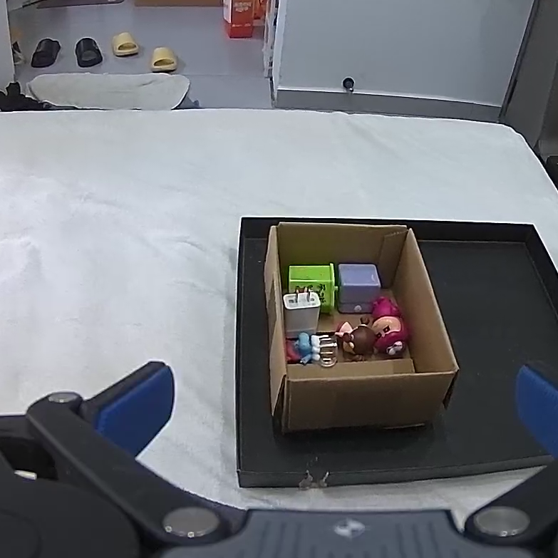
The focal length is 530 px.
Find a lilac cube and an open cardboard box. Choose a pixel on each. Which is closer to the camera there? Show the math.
Lilac cube: pixel (359, 283), depth ~ 55.3 cm
Open cardboard box: pixel (436, 328), depth ~ 48.2 cm
Compare the depths: 48.2 < 55.3
Closer to the camera: open cardboard box
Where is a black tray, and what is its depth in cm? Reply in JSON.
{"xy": [497, 306], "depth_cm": 62.9}
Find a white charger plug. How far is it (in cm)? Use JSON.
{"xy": [302, 313], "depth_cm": 51.2}
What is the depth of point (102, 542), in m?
0.052
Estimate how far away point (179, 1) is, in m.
2.594
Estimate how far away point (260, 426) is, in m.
0.465
